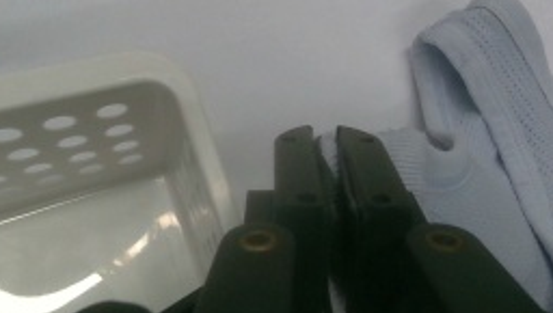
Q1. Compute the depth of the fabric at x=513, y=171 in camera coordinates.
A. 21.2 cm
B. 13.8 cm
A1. A

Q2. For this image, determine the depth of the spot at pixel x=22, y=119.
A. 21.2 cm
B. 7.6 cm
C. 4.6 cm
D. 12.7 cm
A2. D

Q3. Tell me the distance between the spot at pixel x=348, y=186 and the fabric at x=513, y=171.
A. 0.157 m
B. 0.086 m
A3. A

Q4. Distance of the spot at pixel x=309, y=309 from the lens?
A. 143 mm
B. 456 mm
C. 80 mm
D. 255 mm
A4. C

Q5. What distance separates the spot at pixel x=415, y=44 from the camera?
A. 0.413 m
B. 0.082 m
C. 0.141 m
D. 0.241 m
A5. D

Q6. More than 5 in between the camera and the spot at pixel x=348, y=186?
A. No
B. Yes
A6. A

